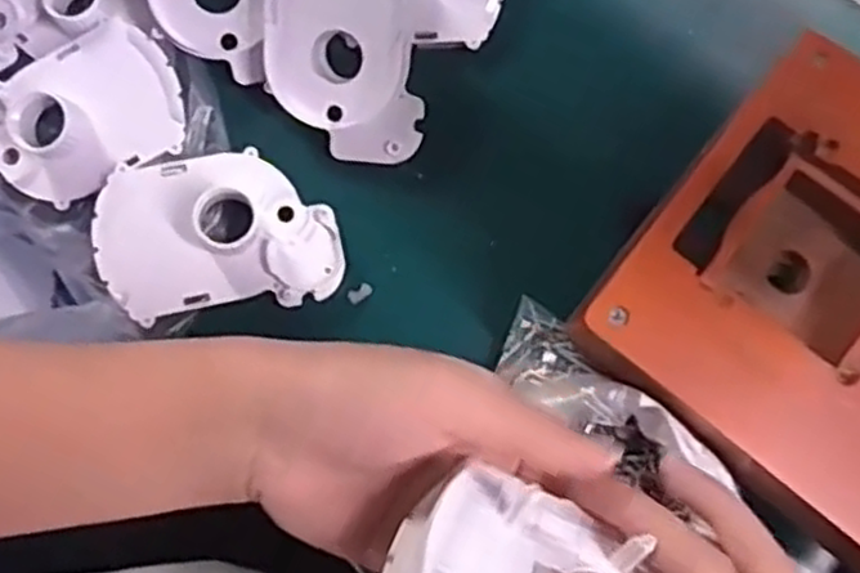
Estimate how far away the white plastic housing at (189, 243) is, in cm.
38.6
